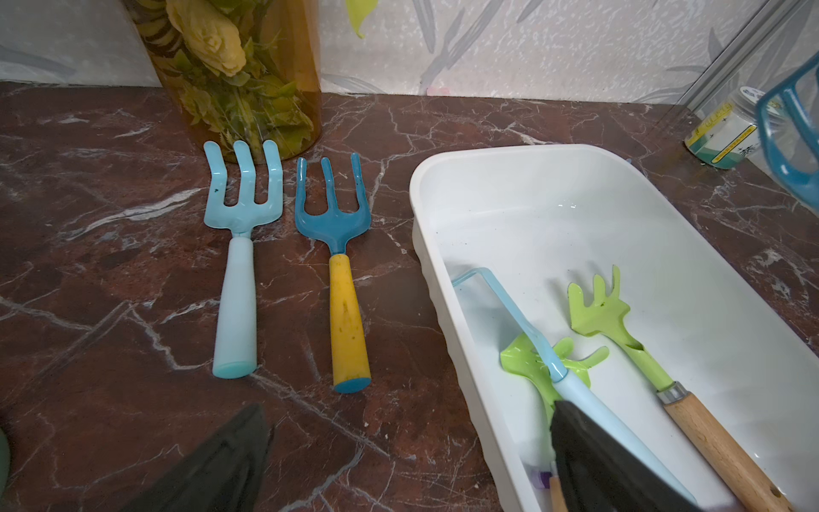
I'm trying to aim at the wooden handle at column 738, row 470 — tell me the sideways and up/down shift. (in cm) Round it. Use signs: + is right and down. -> (23, 13)
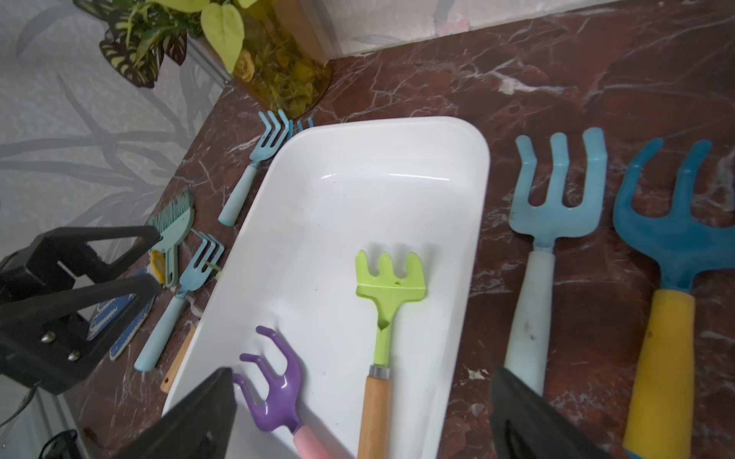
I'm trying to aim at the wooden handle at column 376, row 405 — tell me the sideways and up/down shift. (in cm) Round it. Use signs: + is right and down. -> (1, 13)
